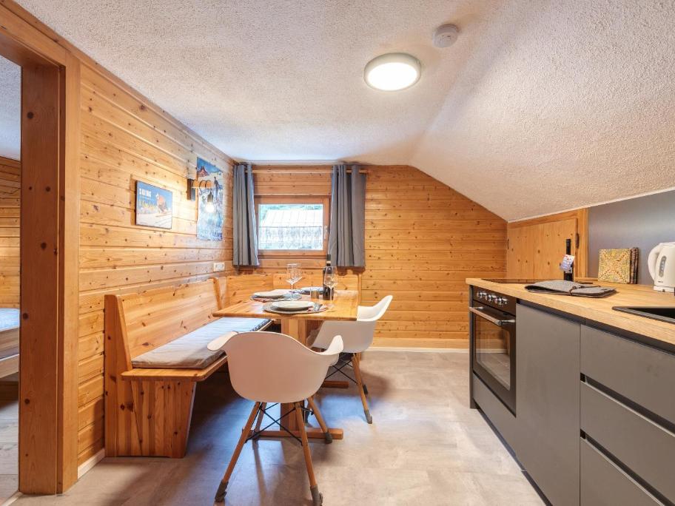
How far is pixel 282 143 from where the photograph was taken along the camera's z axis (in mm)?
3203

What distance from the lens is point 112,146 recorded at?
6.26 ft

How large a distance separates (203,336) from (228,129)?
180 centimetres

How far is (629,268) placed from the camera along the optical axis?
6.36 ft

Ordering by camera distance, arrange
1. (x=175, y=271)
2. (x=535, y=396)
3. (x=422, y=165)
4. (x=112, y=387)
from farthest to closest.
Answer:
(x=422, y=165), (x=175, y=271), (x=112, y=387), (x=535, y=396)

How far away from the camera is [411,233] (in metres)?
3.93

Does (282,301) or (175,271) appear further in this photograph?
(175,271)

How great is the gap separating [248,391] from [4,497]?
129cm

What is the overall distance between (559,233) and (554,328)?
1771 millimetres

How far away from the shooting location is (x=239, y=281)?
11.2 feet

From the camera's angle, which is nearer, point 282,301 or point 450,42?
point 450,42

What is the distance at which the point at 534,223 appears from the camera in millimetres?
3149

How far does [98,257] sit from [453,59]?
7.50 ft

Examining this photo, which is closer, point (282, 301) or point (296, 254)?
point (282, 301)

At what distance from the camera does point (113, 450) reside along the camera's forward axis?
1837 millimetres

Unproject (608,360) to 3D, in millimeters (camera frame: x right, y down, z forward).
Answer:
(890, 353, 1036)

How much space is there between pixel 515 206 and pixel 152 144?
3304 mm

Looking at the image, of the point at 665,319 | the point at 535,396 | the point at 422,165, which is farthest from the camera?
the point at 422,165

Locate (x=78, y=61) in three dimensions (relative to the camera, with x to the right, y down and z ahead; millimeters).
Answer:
(-1368, -1009, 1662)

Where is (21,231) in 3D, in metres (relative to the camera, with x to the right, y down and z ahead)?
(-1.54, -0.10, 1.53)

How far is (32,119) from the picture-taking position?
1559mm

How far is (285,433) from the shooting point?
6.56 ft

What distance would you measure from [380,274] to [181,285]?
7.47ft
